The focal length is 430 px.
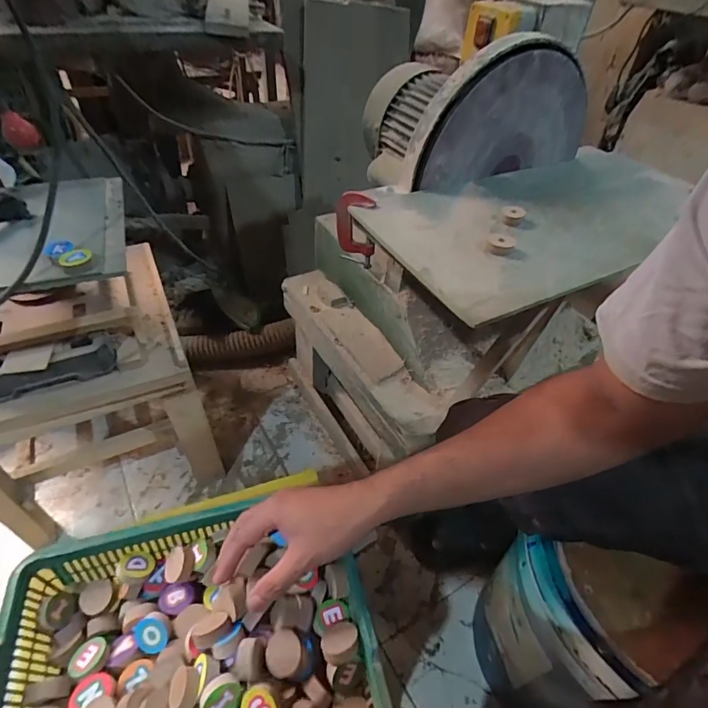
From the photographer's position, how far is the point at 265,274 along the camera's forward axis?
4.205ft

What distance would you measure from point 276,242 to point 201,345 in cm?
35.3

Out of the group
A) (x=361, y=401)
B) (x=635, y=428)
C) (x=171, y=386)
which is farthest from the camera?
(x=361, y=401)

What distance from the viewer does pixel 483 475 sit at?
0.36m

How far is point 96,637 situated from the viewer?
38.2 cm

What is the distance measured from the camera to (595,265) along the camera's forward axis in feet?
1.51

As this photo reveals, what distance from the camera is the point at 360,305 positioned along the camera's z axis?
0.79 m

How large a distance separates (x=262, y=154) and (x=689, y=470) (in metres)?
1.13

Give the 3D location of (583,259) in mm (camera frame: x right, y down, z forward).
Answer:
(250, -102, 469)

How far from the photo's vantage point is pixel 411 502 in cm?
35.3

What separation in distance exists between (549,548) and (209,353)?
0.87 metres

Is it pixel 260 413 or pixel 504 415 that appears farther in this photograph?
pixel 260 413

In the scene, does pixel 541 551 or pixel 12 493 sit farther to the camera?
pixel 12 493

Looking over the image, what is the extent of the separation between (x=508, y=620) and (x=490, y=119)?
25.90 inches

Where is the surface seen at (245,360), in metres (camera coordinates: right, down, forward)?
(-0.287, 0.017, 1.140)

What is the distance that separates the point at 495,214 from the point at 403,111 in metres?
0.28

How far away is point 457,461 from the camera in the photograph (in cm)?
35.5

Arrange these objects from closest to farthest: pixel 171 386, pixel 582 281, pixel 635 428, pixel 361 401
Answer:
1. pixel 635 428
2. pixel 582 281
3. pixel 171 386
4. pixel 361 401

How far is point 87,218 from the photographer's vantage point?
0.52 m

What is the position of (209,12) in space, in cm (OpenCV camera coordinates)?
(-29.6, -69.9, 88.2)

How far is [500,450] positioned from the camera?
35.6 centimetres

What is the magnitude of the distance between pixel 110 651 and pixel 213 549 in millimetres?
112

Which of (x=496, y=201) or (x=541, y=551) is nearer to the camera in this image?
(x=541, y=551)
